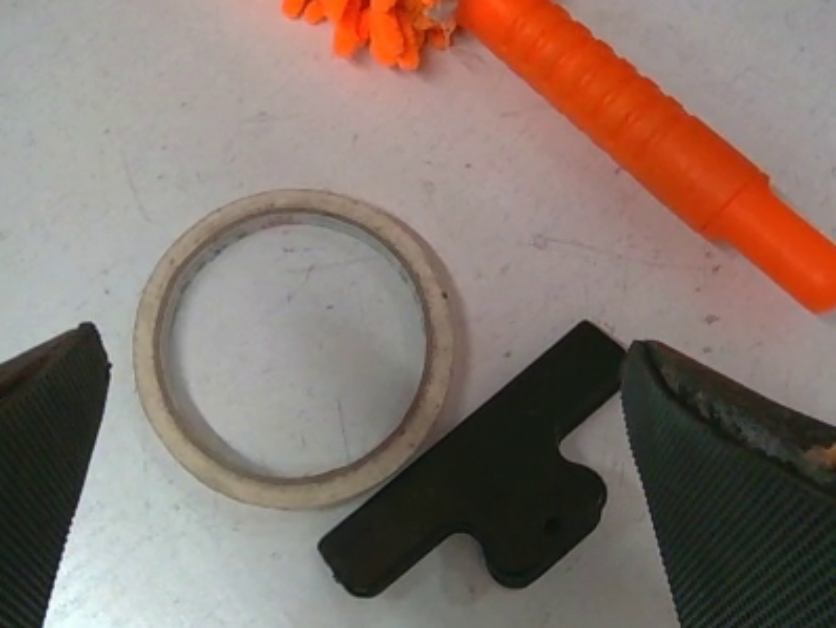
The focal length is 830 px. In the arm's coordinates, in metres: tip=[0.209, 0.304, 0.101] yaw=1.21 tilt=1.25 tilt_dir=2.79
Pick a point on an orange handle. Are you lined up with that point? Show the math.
Orange handle: at (671, 152)
Spot straight below the gripper: (373, 438)
Offset right in the image ~ 0.083 m
Offset up in the image ~ 0.074 m
Image right, in the arm's axes = (cos(yaw), sin(yaw)) = (cos(1.21), sin(1.21)) = (0.353, 0.936)
Image up, in the arm's axes = (-sin(yaw), cos(yaw)) = (-0.936, 0.353)
Move = offset right * image right + offset up * image up = 0.083 * (0.353, 0.936) + 0.074 * (-0.936, 0.353) = (-0.040, 0.104) m
New position = tip + move = (0.209, 0.304) + (-0.040, 0.104) = (0.169, 0.408) m
Length of the move = sqrt((-0.040)**2 + 0.104**2) = 0.111 m
Lined up (within 0.02 m)? 0.111 >= 0.02, so no
